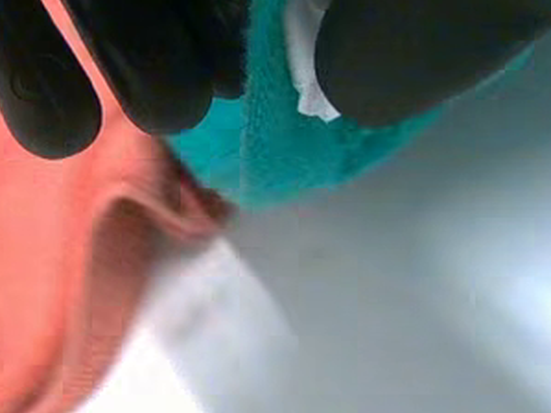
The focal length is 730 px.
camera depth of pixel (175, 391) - 28.0 cm
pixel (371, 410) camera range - 24.8 cm
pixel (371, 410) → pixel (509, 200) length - 8.8 cm
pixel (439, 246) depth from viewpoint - 26.6 cm
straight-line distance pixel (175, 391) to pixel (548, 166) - 16.0 cm
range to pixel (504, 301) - 24.7 cm
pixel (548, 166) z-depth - 26.4 cm
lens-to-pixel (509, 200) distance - 26.4 cm
